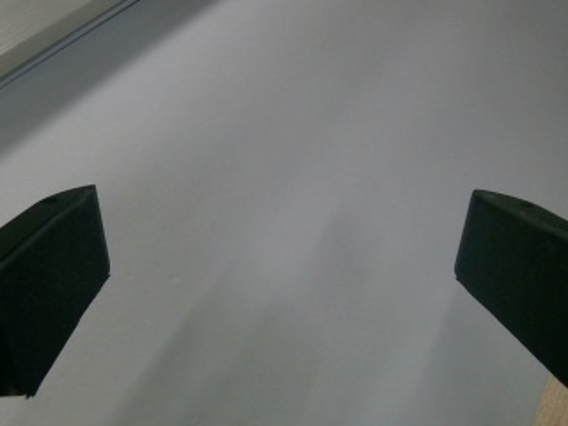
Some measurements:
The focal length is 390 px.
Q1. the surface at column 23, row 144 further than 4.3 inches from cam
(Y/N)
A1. Y

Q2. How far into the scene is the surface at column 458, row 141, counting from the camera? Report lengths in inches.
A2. 7.3 inches, roughly.

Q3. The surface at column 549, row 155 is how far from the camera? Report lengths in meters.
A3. The depth is 0.186 meters.

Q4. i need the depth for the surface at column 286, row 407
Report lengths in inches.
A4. 4.8 inches.

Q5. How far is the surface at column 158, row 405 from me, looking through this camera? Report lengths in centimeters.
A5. About 11.9 centimeters.

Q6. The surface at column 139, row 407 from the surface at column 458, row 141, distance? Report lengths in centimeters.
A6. That's roughly 17.3 centimeters.

